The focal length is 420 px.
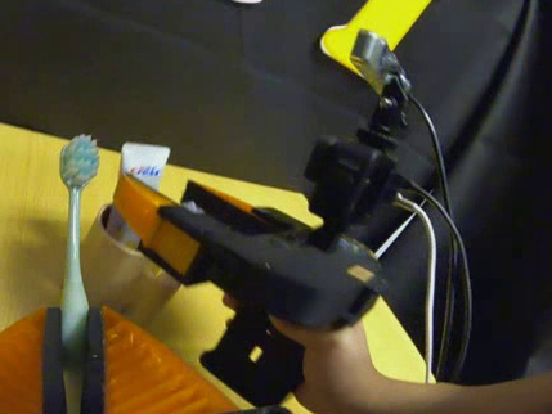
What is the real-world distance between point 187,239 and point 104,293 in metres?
0.160

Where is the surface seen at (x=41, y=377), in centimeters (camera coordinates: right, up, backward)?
(-5.2, -5.3, -8.6)

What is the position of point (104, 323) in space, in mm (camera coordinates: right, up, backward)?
(-52, -45, -124)

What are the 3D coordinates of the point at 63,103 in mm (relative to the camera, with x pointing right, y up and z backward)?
(-300, 169, -515)

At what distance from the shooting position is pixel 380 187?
23.7 cm

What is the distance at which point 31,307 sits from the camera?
31.4 centimetres

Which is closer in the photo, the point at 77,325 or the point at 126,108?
the point at 77,325

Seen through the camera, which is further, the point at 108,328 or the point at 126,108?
the point at 126,108

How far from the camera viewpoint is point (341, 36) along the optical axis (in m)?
0.636

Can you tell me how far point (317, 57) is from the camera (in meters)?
0.646

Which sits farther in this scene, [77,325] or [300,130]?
[300,130]

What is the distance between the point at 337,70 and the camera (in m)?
0.686

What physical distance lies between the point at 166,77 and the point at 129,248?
0.352 metres

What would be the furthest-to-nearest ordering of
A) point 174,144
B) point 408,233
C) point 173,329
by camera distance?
point 408,233 → point 174,144 → point 173,329

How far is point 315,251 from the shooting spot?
236mm

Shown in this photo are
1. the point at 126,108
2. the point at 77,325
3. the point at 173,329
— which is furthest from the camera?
the point at 126,108

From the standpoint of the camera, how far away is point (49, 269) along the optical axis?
36.2 centimetres

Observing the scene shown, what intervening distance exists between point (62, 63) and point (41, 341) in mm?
499

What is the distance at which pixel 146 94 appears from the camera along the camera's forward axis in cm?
56.3

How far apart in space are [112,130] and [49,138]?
101 millimetres

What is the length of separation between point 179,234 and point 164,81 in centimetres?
41.6

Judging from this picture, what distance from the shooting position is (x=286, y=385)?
246 mm

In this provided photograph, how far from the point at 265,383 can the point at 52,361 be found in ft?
0.605
